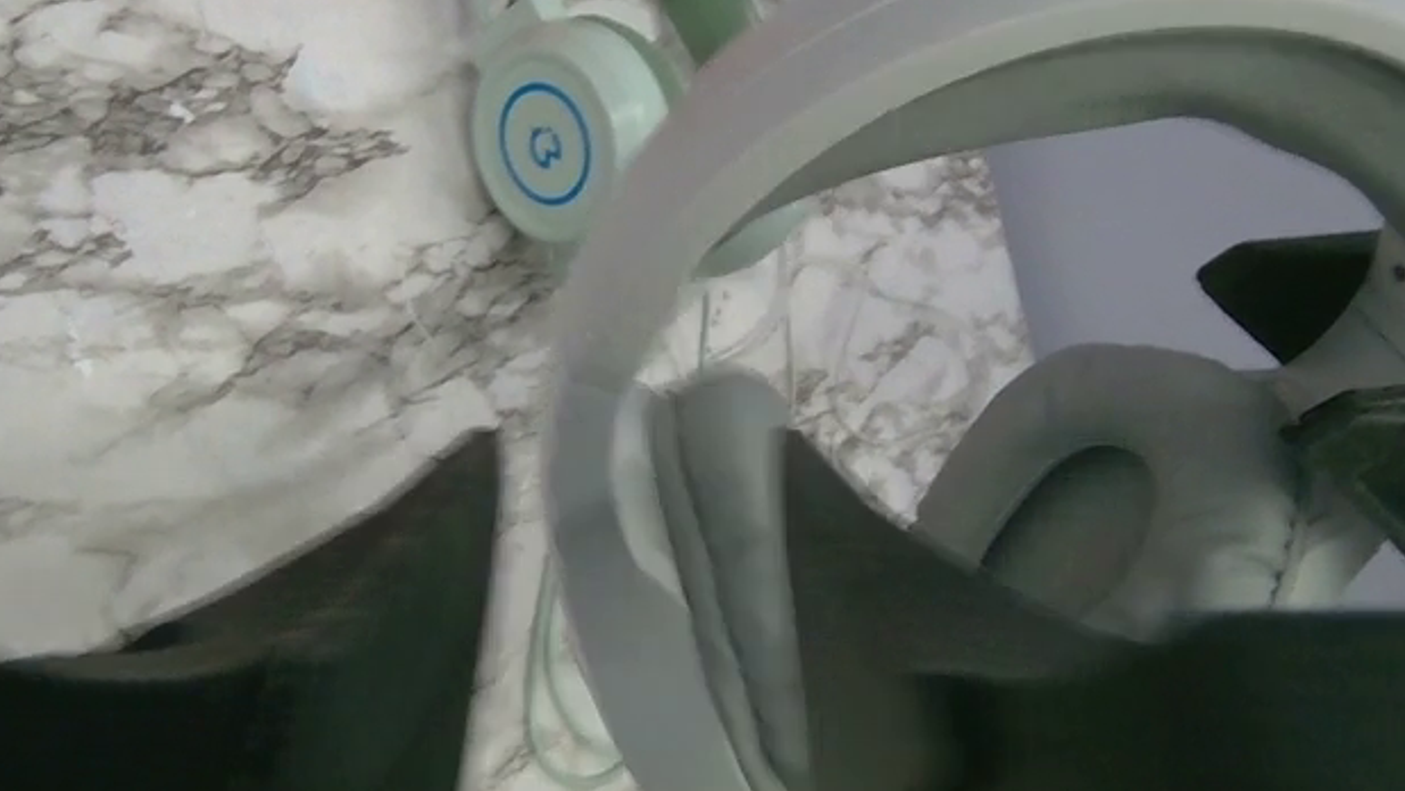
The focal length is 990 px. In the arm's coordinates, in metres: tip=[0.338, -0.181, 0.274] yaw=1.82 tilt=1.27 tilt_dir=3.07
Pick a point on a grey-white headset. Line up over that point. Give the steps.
Grey-white headset: pixel (987, 42)
Where the gripper would land: (102, 529)
Error right in the picture ≈ 0.006 m
Error up in the picture ≈ 0.046 m
Picture right, in the arm's axes = (cos(yaw), sin(yaw)) = (cos(1.82), sin(1.82)) = (-0.247, 0.969)
Picture up, in the arm's axes = (-sin(yaw), cos(yaw)) = (-0.969, -0.247)
Move = error right × picture right + error up × picture up = 0.006 × (-0.247, 0.969) + 0.046 × (-0.969, -0.247) = (-0.046, -0.006) m
New position = tip + move = (0.338, -0.181) + (-0.046, -0.006) = (0.292, -0.187) m
Distance to move = √((-0.046)² + (-0.006)²) = 0.046 m
Lined up before moving (within 0.02 m)? 0.046 ≥ 0.02, so no
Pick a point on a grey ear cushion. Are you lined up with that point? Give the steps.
Grey ear cushion: pixel (1115, 489)
Where the gripper would land: (102, 529)
Error right in the picture ≈ 0.124 m
Error up in the picture ≈ 0.000 m
Picture right, in the arm's axes = (cos(yaw), sin(yaw)) = (cos(1.82), sin(1.82)) = (-0.247, 0.969)
Picture up, in the arm's axes = (-sin(yaw), cos(yaw)) = (-0.969, -0.247)
Move = error right × picture right + error up × picture up = 0.124 × (-0.247, 0.969) + 0.000 × (-0.969, -0.247) = (-0.031, 0.120) m
New position = tip + move = (0.338, -0.181) + (-0.031, 0.120) = (0.307, -0.061) m
Distance to move = √((-0.031)² + 0.120²) = 0.124 m
Lined up (within 0.02 m)? 0.124 ≥ 0.02, so no
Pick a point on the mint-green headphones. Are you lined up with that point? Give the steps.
Mint-green headphones: pixel (580, 85)
Where the gripper would land: (102, 529)
Error right in the picture ≈ 0.123 m
Error up in the picture ≈ 0.174 m
Picture right, in the arm's axes = (cos(yaw), sin(yaw)) = (cos(1.82), sin(1.82)) = (-0.247, 0.969)
Picture up, in the arm's axes = (-sin(yaw), cos(yaw)) = (-0.969, -0.247)
Move = error right × picture right + error up × picture up = 0.123 × (-0.247, 0.969) + 0.174 × (-0.969, -0.247) = (-0.199, 0.076) m
New position = tip + move = (0.338, -0.181) + (-0.199, 0.076) = (0.139, -0.105) m
Distance to move = √((-0.199)² + 0.076²) = 0.213 m
Lined up (within 0.02 m)? 0.213 ≥ 0.02, so no
